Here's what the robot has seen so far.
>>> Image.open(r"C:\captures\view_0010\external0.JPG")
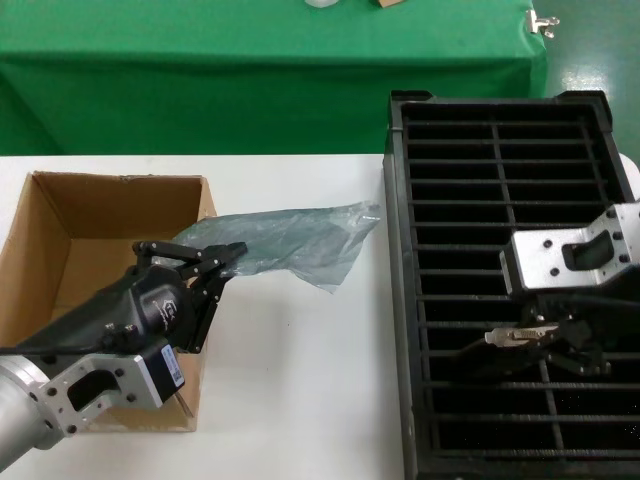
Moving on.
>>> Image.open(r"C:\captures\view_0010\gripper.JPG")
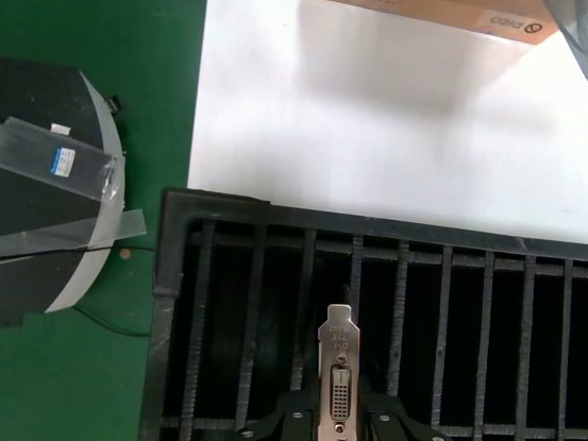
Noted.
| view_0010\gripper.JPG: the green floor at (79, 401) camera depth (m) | 1.031 |
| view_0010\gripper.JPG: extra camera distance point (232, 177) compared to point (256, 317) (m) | 0.143 |
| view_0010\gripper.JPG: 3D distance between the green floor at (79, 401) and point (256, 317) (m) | 0.961 |
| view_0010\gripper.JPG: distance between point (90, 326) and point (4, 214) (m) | 0.362 |
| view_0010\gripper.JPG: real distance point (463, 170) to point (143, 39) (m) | 0.981 |
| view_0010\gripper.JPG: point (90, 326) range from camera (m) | 1.049 |
